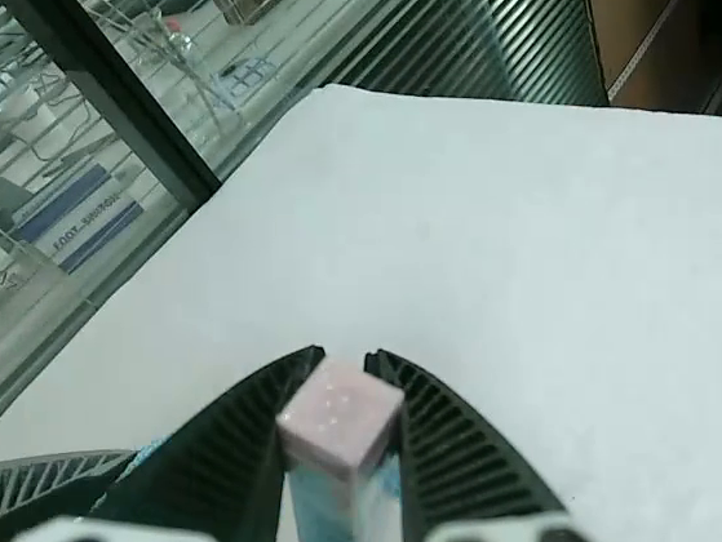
The distance between the lens and the spot at (632, 160) is 42 centimetres.
By my estimate, the spot at (72, 106) is 60 centimetres from the camera.
Of the spot at (549, 412) and the spot at (393, 399), the camera is closer to the spot at (393, 399).
By my estimate, the spot at (484, 289) is 40 centimetres from the camera.
Along the camera's viewing axis, the spot at (548, 190) is 44 centimetres out.
